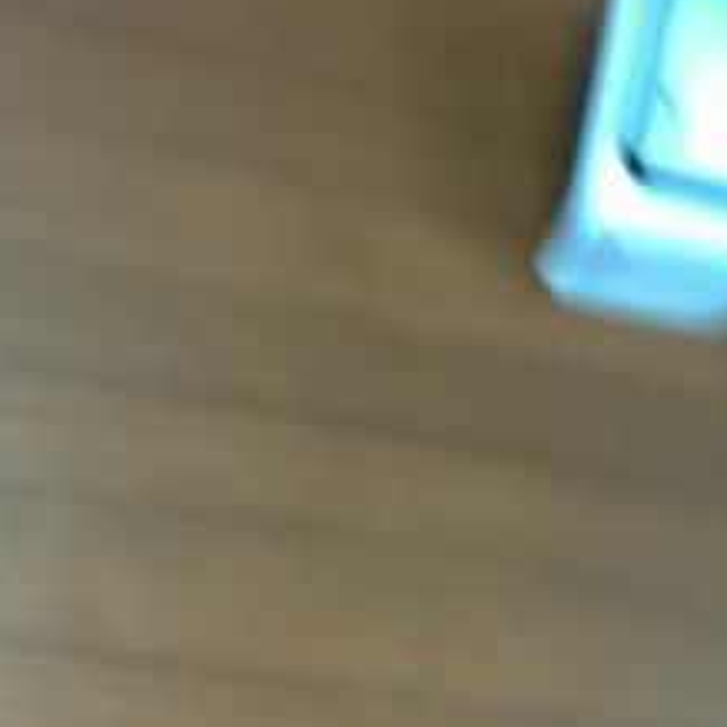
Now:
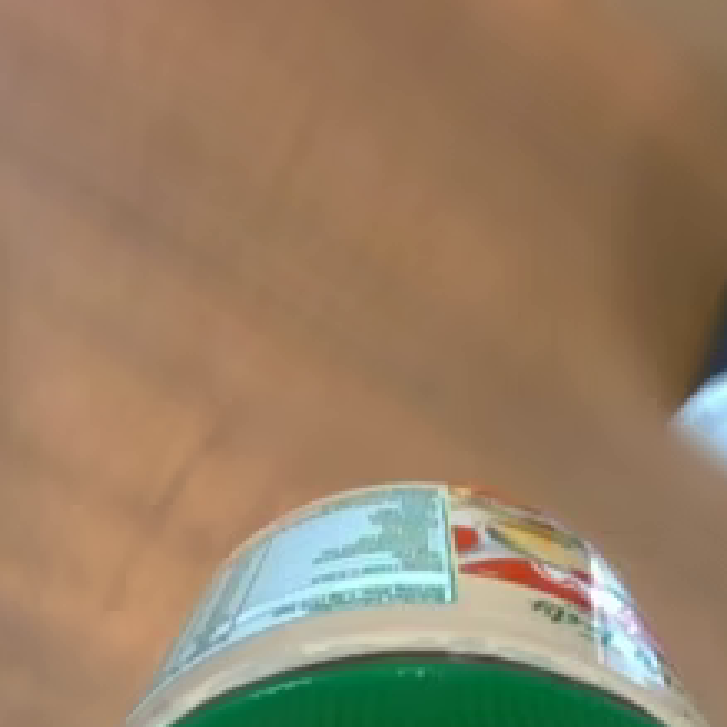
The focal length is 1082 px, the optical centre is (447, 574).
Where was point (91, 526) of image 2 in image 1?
out of view
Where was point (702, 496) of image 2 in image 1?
[607, 365]
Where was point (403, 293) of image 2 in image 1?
[166, 293]
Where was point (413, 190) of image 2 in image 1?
[141, 178]
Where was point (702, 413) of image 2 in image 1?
[570, 274]
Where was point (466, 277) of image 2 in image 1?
[233, 244]
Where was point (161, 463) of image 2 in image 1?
out of view
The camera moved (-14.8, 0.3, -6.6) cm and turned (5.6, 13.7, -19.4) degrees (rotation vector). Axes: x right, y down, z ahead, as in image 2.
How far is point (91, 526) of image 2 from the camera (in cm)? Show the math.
Match in image 1: out of view, so can't triangulate
Depth ≈ 38.9 cm
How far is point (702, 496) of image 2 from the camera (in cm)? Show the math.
Match in image 1: (607, 365)
Lens distortion: small
Without the rotation = (607, 365) rotated by (-5.6, -13.7, 19.4) degrees = (392, 494)
Parallax in x = 392 - 702 = -310 px
Pixels from centre = 392 - 447 = -55 px
Depth = (focal length · move right - pixels from centre · move ahead) / parallax = (1082 · (-14.8) - (-55) · (-6.6)) / (-310) = (-16013.6 - 363) / (-310) = -16376.6 / (-310) = 52.8 cm
